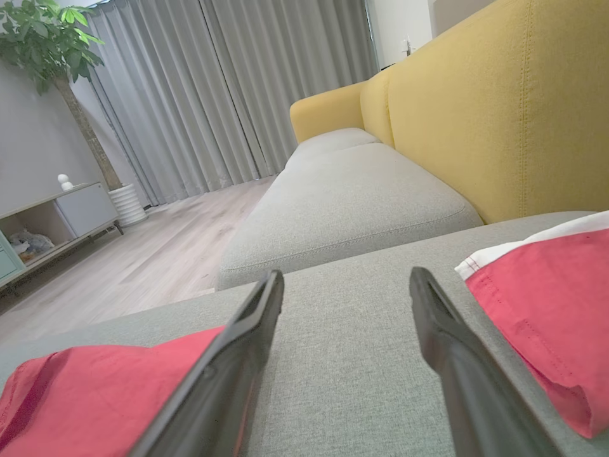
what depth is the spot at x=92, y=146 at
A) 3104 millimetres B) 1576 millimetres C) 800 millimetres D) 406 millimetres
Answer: A
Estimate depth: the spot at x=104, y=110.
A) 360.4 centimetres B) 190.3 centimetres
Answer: A
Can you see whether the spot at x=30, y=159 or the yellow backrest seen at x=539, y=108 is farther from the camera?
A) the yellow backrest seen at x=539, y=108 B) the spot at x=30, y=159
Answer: B
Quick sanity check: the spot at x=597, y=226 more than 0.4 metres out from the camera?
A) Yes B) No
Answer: B
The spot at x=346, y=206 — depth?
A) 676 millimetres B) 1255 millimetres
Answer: A
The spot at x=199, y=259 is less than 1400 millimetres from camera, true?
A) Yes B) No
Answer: B
